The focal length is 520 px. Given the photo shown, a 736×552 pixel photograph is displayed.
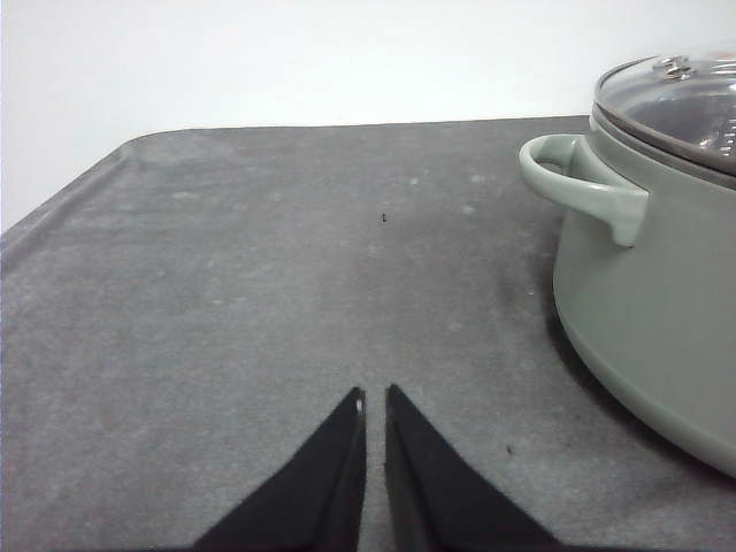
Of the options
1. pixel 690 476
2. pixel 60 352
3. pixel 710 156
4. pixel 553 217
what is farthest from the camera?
pixel 553 217

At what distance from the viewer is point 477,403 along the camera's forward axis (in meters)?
0.282

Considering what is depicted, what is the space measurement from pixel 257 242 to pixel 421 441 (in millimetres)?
373

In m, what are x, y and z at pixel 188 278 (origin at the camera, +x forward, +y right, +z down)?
(0.401, -0.149, 0.003)

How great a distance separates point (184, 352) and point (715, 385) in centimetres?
28.2

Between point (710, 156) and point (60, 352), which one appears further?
point (60, 352)

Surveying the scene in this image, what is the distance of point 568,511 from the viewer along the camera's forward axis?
0.226 metres

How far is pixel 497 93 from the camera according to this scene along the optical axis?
27.24 inches

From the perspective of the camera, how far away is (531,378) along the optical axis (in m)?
0.295

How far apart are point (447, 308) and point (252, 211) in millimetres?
239

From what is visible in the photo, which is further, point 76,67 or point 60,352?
point 76,67

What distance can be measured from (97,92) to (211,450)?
607 millimetres

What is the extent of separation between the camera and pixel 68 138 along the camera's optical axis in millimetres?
719

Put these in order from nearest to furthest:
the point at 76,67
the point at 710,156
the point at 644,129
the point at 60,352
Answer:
the point at 710,156 < the point at 644,129 < the point at 60,352 < the point at 76,67

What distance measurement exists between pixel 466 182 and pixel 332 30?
27.6 cm

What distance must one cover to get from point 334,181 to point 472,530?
509mm

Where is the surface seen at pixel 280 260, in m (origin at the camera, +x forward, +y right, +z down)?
(0.418, -0.083, -0.012)

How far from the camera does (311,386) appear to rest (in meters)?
0.297

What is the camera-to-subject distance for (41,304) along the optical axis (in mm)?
378

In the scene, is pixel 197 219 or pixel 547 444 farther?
pixel 197 219

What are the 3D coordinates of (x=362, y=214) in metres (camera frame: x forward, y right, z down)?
(0.484, -0.019, -0.056)

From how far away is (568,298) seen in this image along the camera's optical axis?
0.281 meters

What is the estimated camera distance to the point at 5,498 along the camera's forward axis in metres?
0.244
